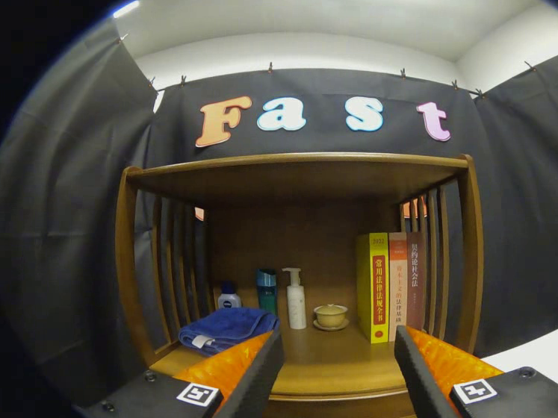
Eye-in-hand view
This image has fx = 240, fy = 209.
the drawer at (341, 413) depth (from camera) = 24 cm.
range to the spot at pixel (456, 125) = 78 cm.
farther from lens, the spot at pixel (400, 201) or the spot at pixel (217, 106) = The spot at pixel (217, 106).
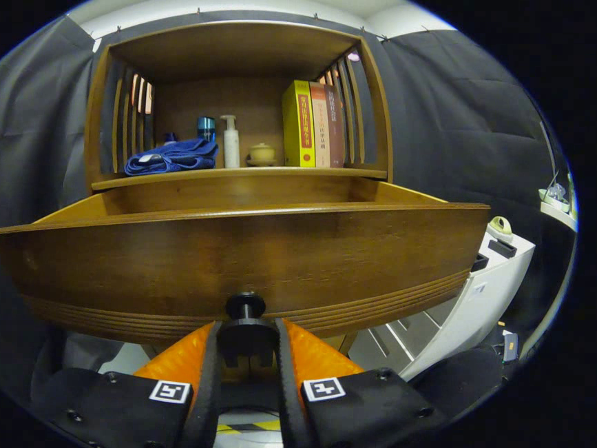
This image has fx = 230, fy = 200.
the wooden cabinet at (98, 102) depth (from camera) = 25 cm.
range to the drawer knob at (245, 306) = 14 cm.
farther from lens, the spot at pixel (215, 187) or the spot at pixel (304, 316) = The spot at pixel (215, 187).
